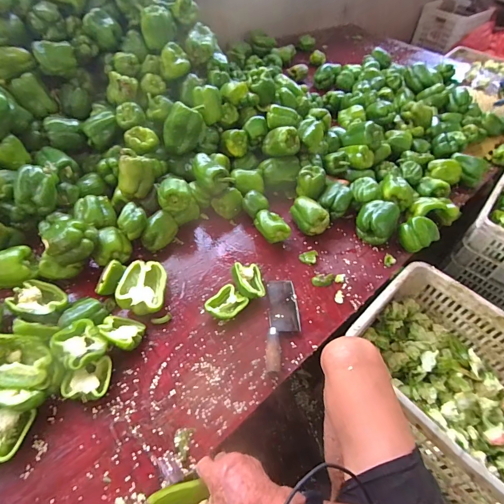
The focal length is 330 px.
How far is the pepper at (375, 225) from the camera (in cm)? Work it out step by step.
Edges: (377, 199), (377, 245)
Real span ≈ 11.9 cm
Span in the image = 245 − 199 = 46 px
Distance = focal length × real span ÷ span in the image = 330 × 11.9 ÷ 46 = 85.4 cm
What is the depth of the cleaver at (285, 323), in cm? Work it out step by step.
Edges: (279, 280), (277, 373)
Real span ≈ 19.1 cm
Span in the image = √((279 − 277)² + (373 − 280)²) = 93 px
Distance = focal length × real span ÷ span in the image = 330 × 19.1 ÷ 93 = 67.8 cm
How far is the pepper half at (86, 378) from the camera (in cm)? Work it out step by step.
Edges: (60, 392), (112, 369)
Real span ≈ 10.1 cm
Span in the image = √((112 − 60)² + (392 − 369)²) = 57 px
Distance = focal length × real span ÷ span in the image = 330 × 10.1 ÷ 57 = 58.5 cm
